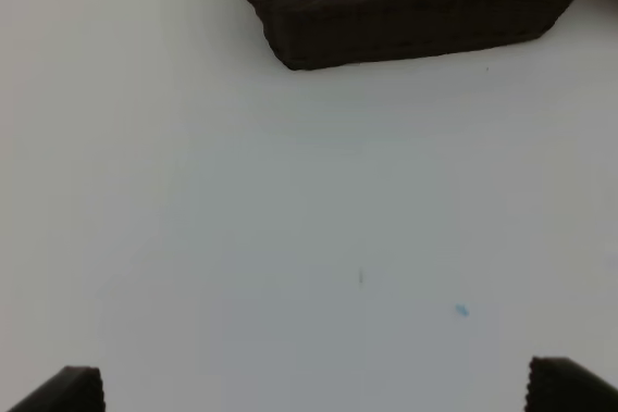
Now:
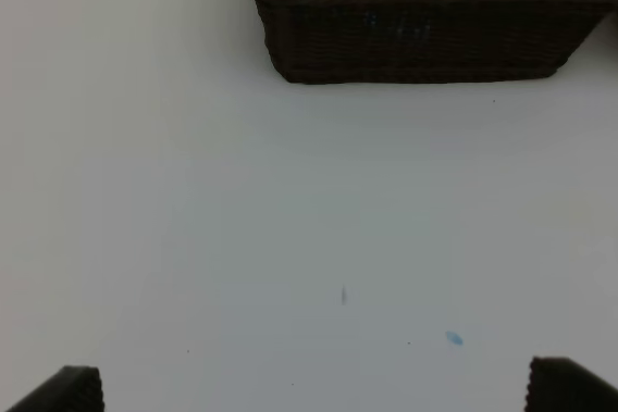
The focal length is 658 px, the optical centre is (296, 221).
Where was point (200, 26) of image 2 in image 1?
[200, 18]
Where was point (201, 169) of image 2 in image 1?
[219, 168]
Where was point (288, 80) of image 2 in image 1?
[290, 68]
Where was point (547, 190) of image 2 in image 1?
[539, 157]
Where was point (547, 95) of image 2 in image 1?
[538, 56]
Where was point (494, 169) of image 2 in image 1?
[489, 140]
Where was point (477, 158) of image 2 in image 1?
[472, 130]
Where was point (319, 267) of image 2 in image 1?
[334, 255]
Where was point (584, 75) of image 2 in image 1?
[573, 31]
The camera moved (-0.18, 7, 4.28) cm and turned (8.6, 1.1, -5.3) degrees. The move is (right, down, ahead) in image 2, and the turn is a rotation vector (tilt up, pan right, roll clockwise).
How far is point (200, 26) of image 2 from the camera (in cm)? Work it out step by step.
In image 1: (200, 18)
Lens distortion: small
With the camera's turn undone = (200, 18) rotated by (-8.6, -1.1, 5.3) degrees = (205, 113)
Disparity in y = 113 - 26 = 87 px
Pixels from centre = 113 - 221 = -108 px
Depth = (focal length * move down - pixels from centre * move ahead) / disparity = (658 * 7 - (-108) * 4.28) / 87 = (4606 - (-462.24)) / 87 = 5068.24 / 87 = 58.3 cm
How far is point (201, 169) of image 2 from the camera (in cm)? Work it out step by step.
In image 1: (219, 168)
Lens distortion: small
With the camera's turn undone = (219, 168) rotated by (-8.6, -1.1, 5.3) degrees = (207, 259)
Disparity in y = 259 - 169 = 90 px
Pixels from centre = 259 - 221 = 38 px
Depth = (focal length * move down - pixels from centre * move ahead) / disparity = (658 * 7 - 38 * 4.28) / 90 = (4606 - 162.64) / 90 = 4443.36 / 90 = 49.4 cm
